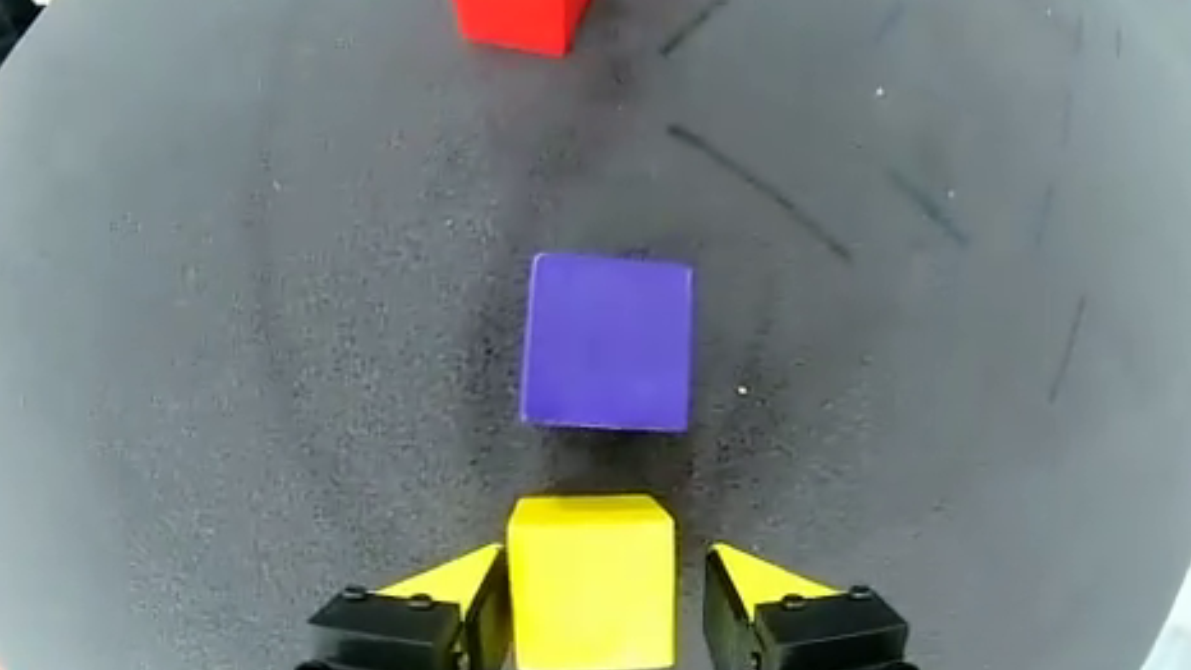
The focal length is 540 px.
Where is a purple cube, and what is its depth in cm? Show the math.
Location: (607, 341)
Edges: (603, 431), (614, 260)
Size in pixels = sqrt((614 - 603)^2 + (431 - 260)^2) = 171 px
Physical size ≈ 3.0 cm
Distance from the camera = focal length * physical size / size in pixels = 540 * 3.0 / 171 = 9.5 cm
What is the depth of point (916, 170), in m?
0.138
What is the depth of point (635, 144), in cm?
12.9
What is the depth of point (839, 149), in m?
0.135
